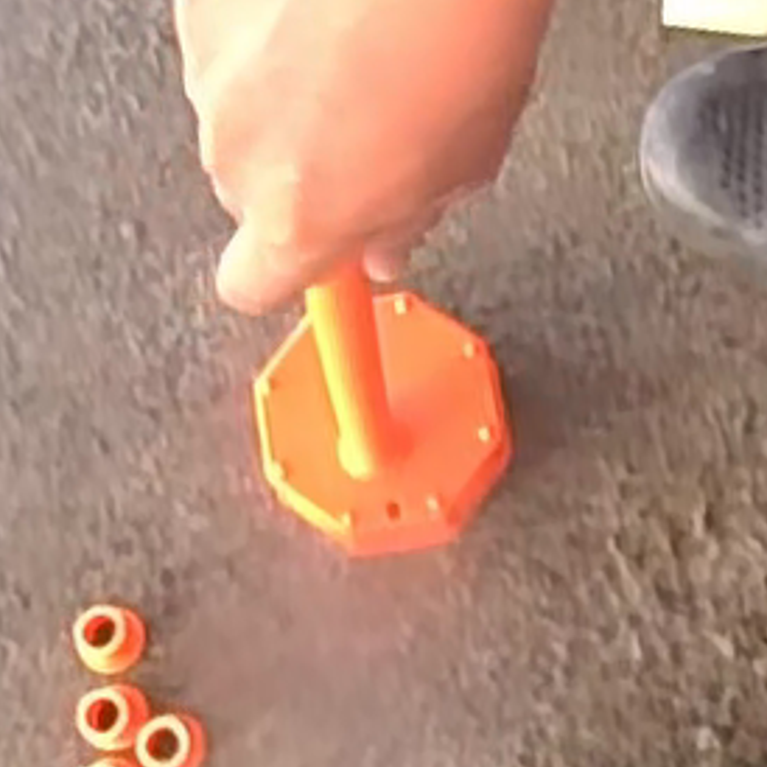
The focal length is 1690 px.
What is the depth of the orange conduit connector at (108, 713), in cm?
70.0
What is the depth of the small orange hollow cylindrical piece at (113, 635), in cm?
71.1
